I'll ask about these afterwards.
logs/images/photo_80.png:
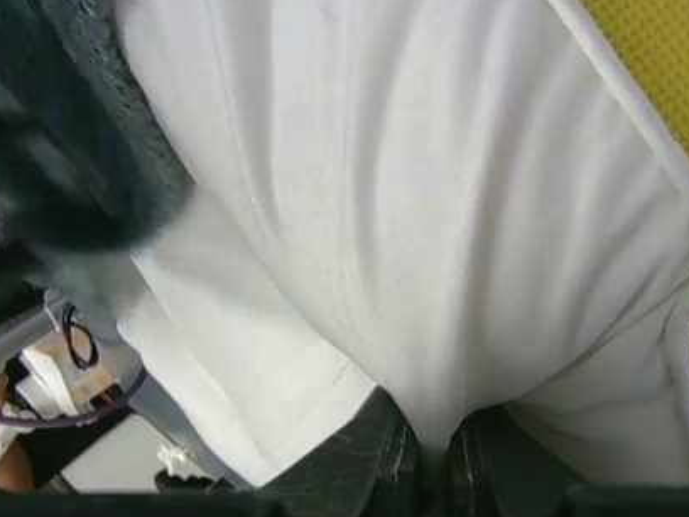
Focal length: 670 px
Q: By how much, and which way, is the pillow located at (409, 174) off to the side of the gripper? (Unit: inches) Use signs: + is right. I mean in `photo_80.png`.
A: -0.1
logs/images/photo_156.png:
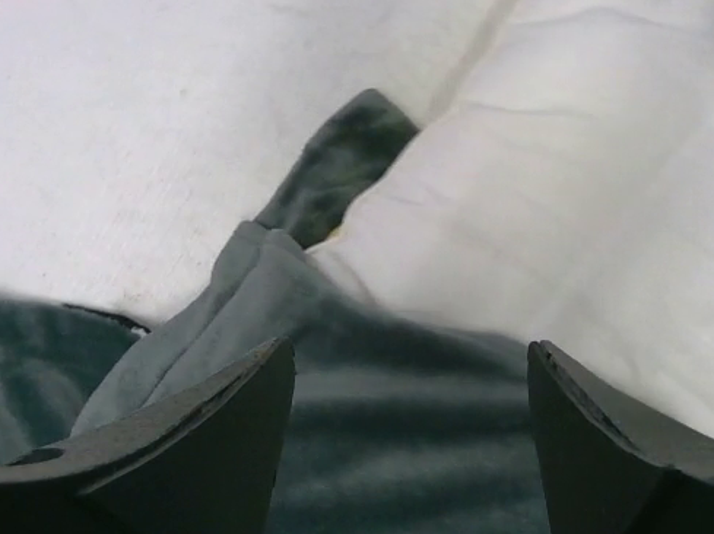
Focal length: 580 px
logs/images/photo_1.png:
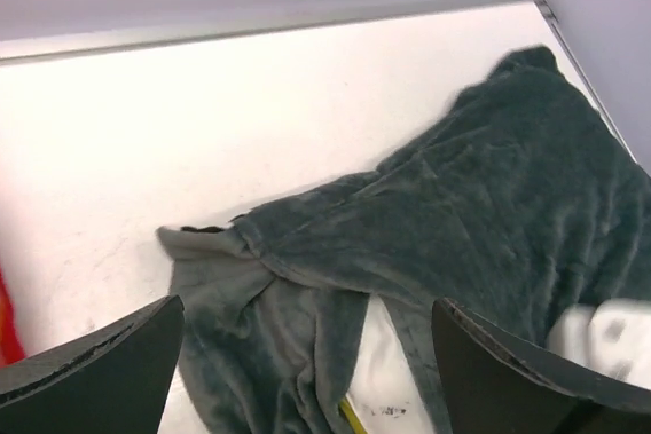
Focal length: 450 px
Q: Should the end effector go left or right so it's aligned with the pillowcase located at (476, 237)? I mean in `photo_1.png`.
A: right
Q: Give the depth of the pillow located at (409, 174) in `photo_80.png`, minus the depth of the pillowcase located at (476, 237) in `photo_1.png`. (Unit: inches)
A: -14.1
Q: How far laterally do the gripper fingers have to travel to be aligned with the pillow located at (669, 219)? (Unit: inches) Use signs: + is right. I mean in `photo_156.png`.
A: 5.0
